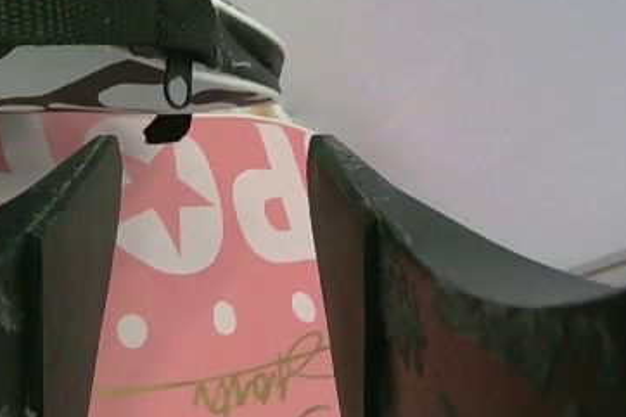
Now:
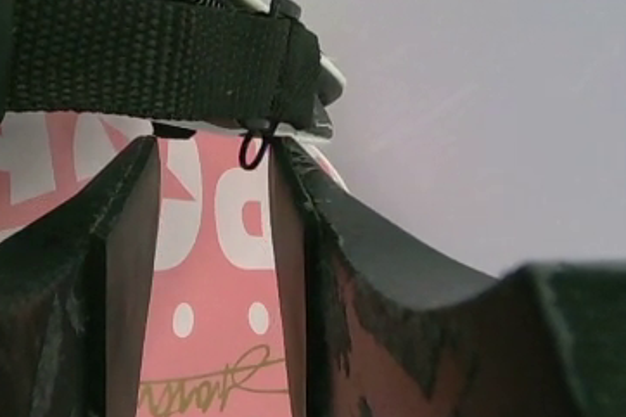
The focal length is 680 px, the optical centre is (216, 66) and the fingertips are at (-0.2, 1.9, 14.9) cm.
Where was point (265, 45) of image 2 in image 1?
out of view
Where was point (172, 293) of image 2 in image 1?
[207, 293]
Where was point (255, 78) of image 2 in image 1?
[131, 8]
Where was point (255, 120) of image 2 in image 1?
[141, 46]
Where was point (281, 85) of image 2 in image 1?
[163, 15]
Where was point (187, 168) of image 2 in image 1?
[198, 175]
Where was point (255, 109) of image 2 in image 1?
[138, 35]
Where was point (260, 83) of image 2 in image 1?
[137, 12]
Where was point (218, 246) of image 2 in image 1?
[247, 244]
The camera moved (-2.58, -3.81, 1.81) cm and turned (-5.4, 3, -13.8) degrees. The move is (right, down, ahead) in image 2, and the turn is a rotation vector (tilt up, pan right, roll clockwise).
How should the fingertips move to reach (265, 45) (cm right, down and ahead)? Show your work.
Match in image 1: out of view, so can't triangulate
Depth by eye: about 13.1 cm
Right of the camera = (x - centre x) * depth / focal length = (265 - 216) * 13.1 / 680 = 0.9 cm
Down from the camera = (y - centre y) * depth / focal length = (45 - 66) * 13.1 / 680 = -0.4 cm
Offset = (right, down, depth) - fingertips = (0.9, -0.4, 13.1) - (-0.2, 1.9, 14.9) = (1.1, -2.3, -1.8) cm
Between the fingers? no
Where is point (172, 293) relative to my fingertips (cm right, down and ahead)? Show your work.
Match in image 1: (207, 293)
Lens distortion: small
With the camera's turn undone = (207, 293) rotated by (5.4, -3, 13.8) degrees = (127, 212)
Parallax in y = 212 - 293 = -81 px
Pixels from centre = 212 - 66 = 146 px
Depth = (focal length * move down - pixels from centre * move ahead) / parallax = (680 * (-3.81) - 146 * 1.81) / (-81) = (-2590.8 - 264.26) / (-81) = -2855.06 / (-81) = 35.2 cm
Right of the camera = (x - centre x) * depth / focal length = (172 - 216) * 35.2 / 680 = -2.3 cm
Down from the camera = (y - centre y) * depth / focal length = (293 - 66) * 35.2 / 680 = 11.8 cm
Offset = (right, down, depth) - fingertips = (-2.3, 11.8, 35.2) - (-0.2, 1.9, 14.9) = (-2.1, 9.9, 20.3) cm
Between the fingers? no
